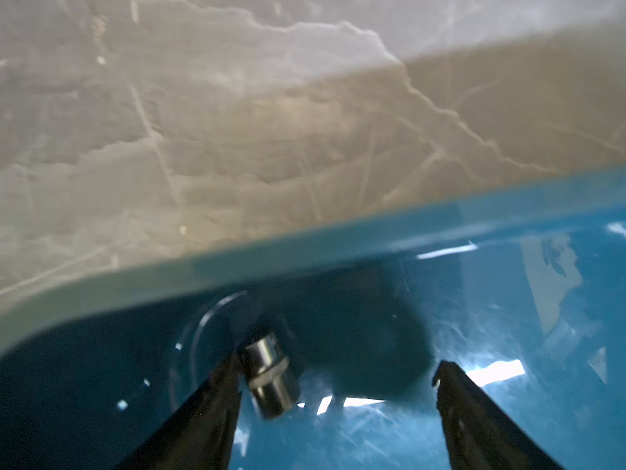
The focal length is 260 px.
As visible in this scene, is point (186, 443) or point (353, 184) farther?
point (353, 184)

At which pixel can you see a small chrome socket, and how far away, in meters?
(269,374), 0.098 meters

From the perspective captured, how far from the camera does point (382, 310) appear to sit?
0.100m

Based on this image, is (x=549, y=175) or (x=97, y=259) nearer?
(x=549, y=175)

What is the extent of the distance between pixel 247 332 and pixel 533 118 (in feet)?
0.444

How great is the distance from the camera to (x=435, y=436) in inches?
3.99

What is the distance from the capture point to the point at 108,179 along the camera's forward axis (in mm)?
115

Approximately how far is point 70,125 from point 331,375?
0.468 feet

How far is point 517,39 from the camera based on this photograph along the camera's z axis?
0.092m

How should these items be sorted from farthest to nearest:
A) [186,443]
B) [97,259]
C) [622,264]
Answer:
[97,259] → [622,264] → [186,443]

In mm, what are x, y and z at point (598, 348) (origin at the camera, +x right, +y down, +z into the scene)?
(109, 41, 92)

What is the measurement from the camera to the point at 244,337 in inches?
4.22

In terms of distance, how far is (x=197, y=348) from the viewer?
0.361 ft

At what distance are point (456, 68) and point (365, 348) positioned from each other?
0.107 metres

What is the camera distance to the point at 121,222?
116 mm

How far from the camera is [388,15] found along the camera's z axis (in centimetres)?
9.7

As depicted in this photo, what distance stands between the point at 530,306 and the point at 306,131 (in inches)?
4.22

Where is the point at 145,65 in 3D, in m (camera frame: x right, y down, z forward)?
(-0.067, -0.064, 0.110)
